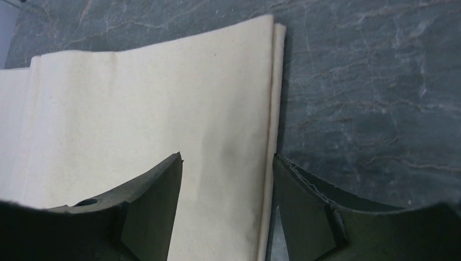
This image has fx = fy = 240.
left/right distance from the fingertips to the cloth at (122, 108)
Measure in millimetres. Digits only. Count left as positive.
113

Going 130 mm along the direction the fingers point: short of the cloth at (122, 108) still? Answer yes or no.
no

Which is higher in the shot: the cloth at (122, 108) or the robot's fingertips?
the cloth at (122, 108)

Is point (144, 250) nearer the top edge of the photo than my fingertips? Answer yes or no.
no

